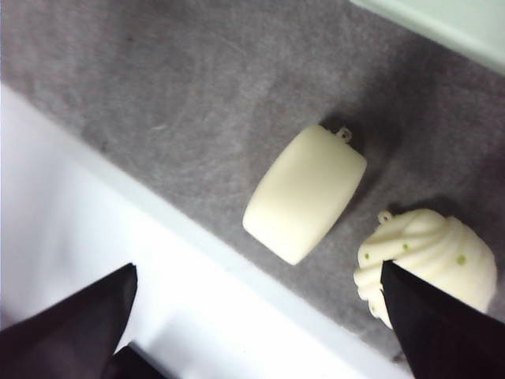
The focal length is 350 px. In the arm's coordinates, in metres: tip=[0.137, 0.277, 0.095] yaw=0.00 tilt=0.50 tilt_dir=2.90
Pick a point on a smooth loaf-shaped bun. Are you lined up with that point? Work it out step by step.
Smooth loaf-shaped bun: at (308, 187)
Spot straight below the gripper: (298, 240)
Gap right in the picture ~ 0.002 m
Gap up in the picture ~ 0.022 m
Picture right, in the arm's axes = (cos(yaw), sin(yaw)) = (cos(0.00), sin(0.00)) = (1.000, 0.000)
Picture up, in the arm's axes = (-sin(yaw), cos(yaw)) = (0.000, 1.000)
Move = gap right * picture right + gap up * picture up = 0.002 * (1.000, 0.000) + 0.022 * (0.000, 1.000) = (0.002, 0.022) m
New position = tip + move = (0.137, 0.277) + (0.002, 0.022) = (0.139, 0.299) m
Length of the move = sqrt(0.002**2 + 0.022**2) = 0.022 m
Lined up (within 0.02 m)? 0.022 >= 0.02, so no
